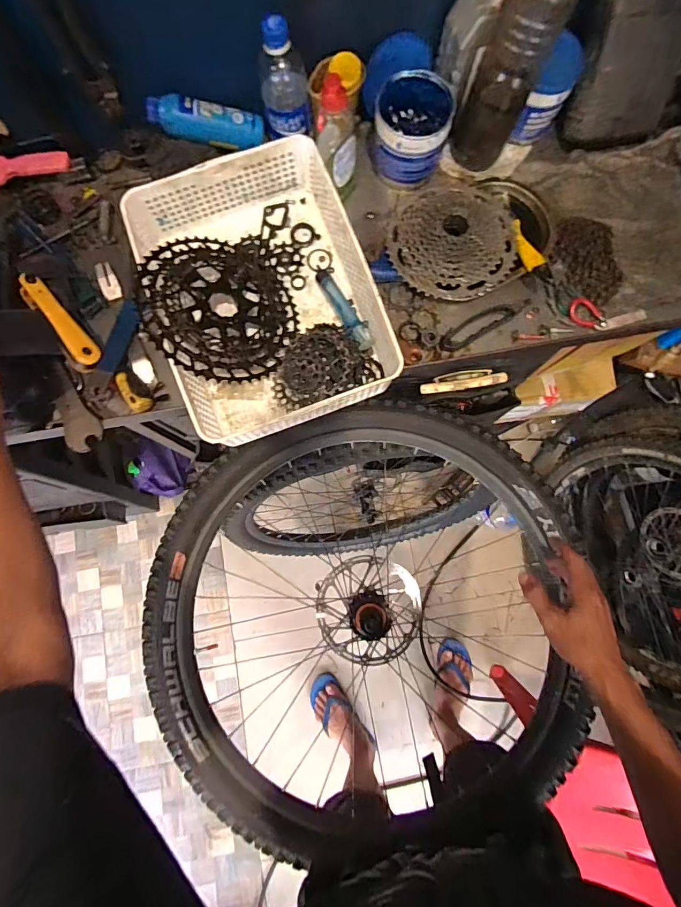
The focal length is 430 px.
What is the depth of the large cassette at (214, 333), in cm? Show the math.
Opposite edges: (142, 312), (297, 312)
True span across the view ~ 19.4 cm
Apparent span = 297 - 142 = 155 px
Depth = focal length * true span / apparent span = 430 * 19.4 / 155 = 53.8 cm
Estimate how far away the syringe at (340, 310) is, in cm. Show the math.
Opposite edges: (316, 272), (371, 349)
True span across the view ~ 12.5 cm
Apparent span = sqrt((371 - 316)**2 + (349 - 272)**2) = 95 px
Depth = focal length * true span / apparent span = 430 * 12.5 / 95 = 56.6 cm
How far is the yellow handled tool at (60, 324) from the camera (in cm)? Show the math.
Opposite edges: (19, 276), (95, 365)
True span across the view ~ 15.1 cm
Apparent span = sqrt((95 - 19)**2 + (365 - 276)**2) = 117 px
Depth = focal length * true span / apparent span = 430 * 15.1 / 117 = 55.5 cm
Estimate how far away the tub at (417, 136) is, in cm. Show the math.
Opposite edges: (420, 70), (403, 187)
True span across the view ~ 16.8 cm
Apparent span = sqrt((420 - 403)**2 + (187 - 70)**2) = 118 px
Depth = focal length * true span / apparent span = 430 * 16.8 / 118 = 61.2 cm
